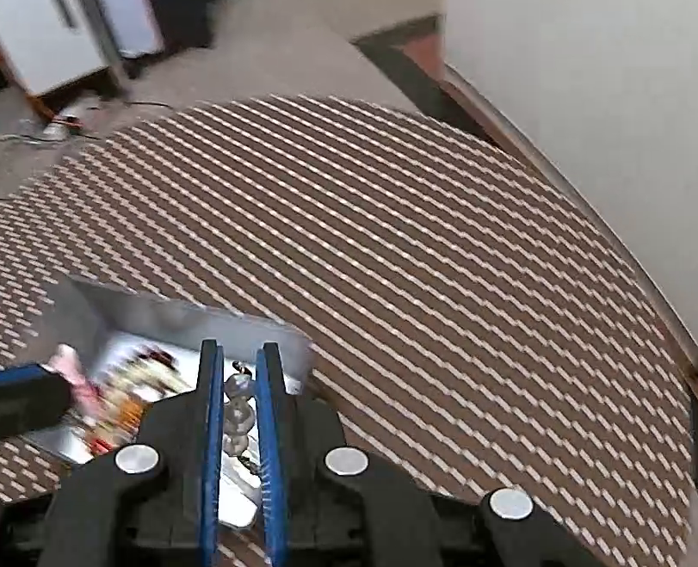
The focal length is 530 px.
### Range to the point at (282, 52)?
About 163.9 cm.

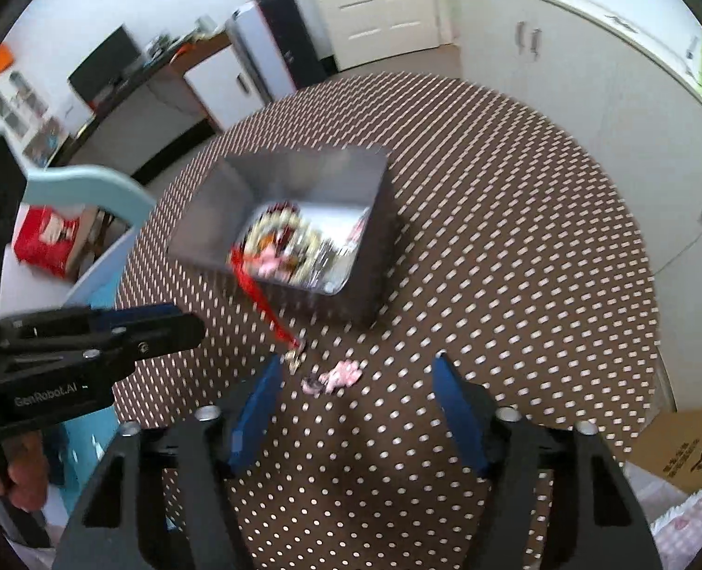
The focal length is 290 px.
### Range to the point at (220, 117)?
About 120.1 cm.

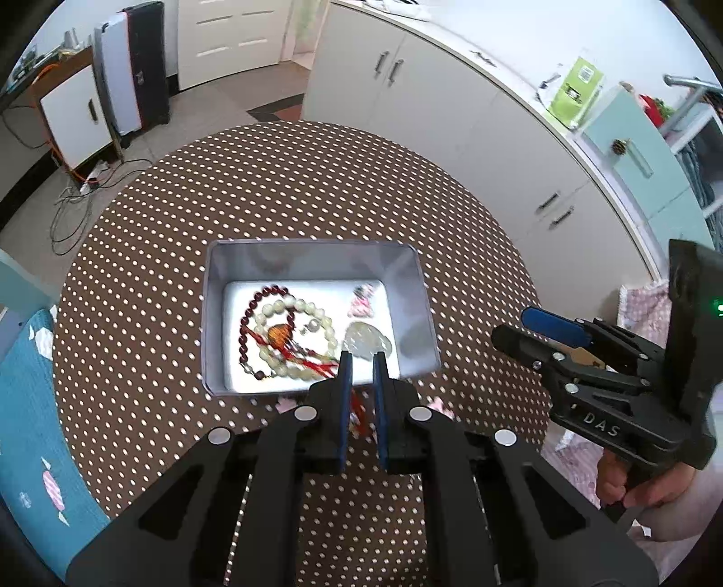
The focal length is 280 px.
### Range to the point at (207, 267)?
About 14.7 cm.

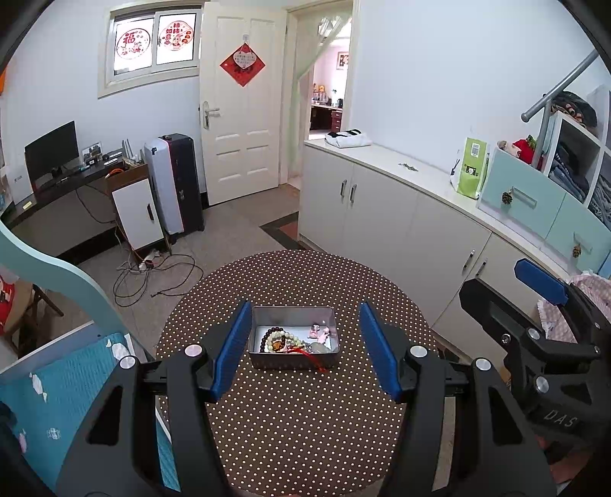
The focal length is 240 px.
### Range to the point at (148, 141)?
About 144.4 cm.

